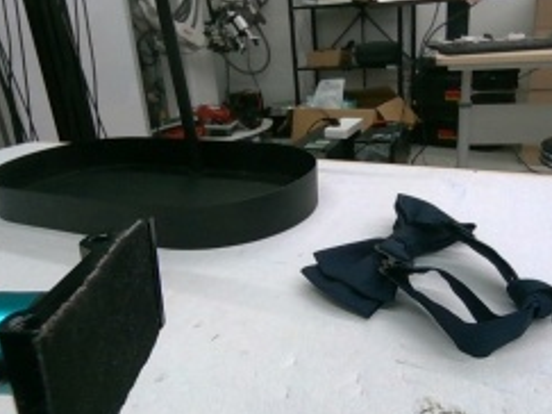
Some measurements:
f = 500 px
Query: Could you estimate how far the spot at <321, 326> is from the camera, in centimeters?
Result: I'd estimate 22.8 centimeters.
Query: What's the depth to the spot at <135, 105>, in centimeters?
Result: Roughly 254.8 centimeters from the viewpoint.
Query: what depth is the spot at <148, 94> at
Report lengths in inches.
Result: It's roughly 120.8 inches from the lens.
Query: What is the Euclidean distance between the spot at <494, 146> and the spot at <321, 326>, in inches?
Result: Just about 111.2 inches.
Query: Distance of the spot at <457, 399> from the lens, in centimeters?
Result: I'd estimate 17.4 centimeters.
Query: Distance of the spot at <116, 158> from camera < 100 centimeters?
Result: yes
